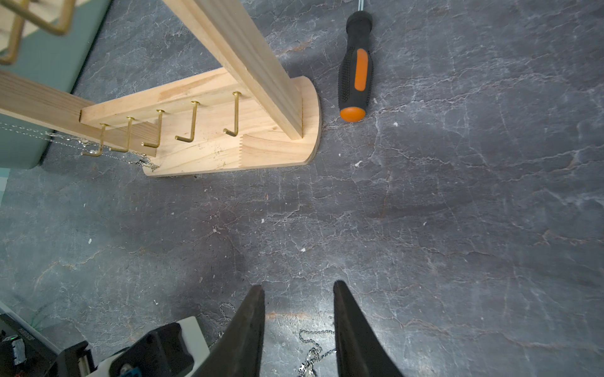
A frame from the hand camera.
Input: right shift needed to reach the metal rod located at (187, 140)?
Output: no
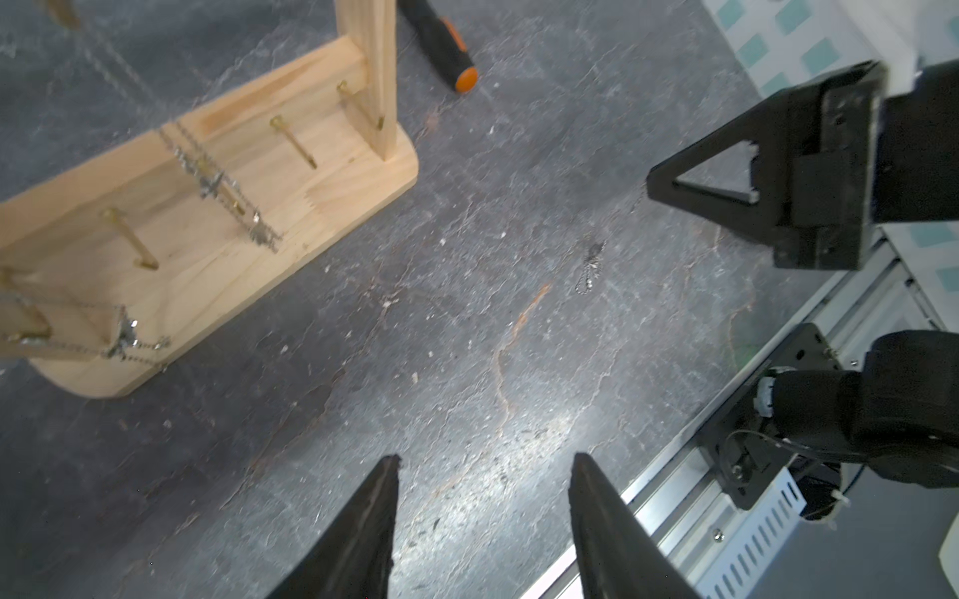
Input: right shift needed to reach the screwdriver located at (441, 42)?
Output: no
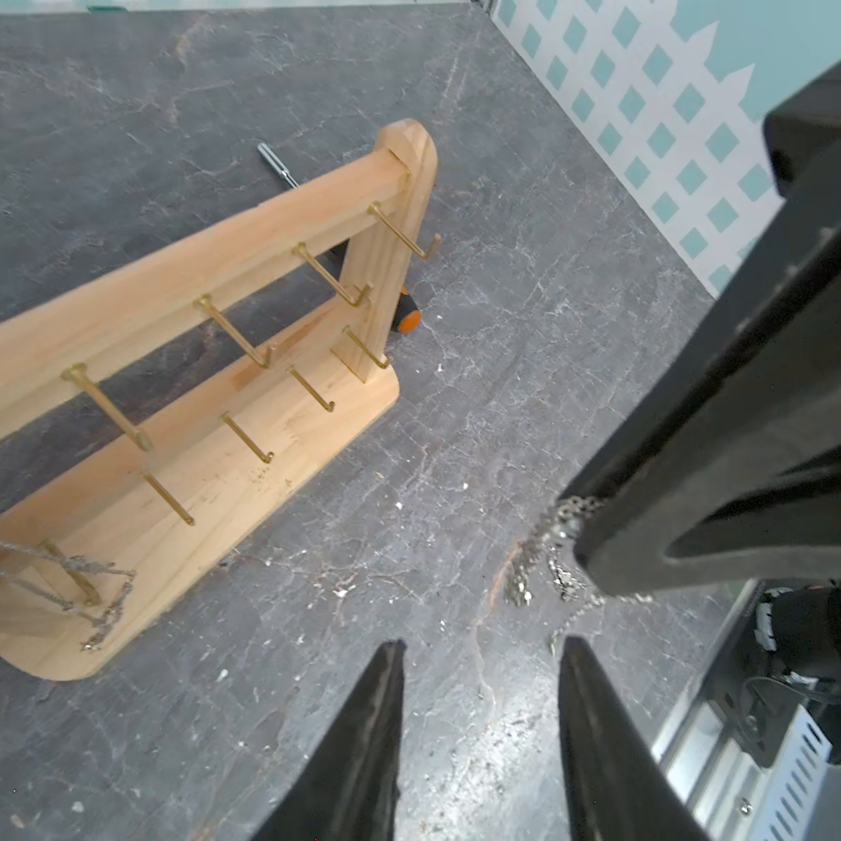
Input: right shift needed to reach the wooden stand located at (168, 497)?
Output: no
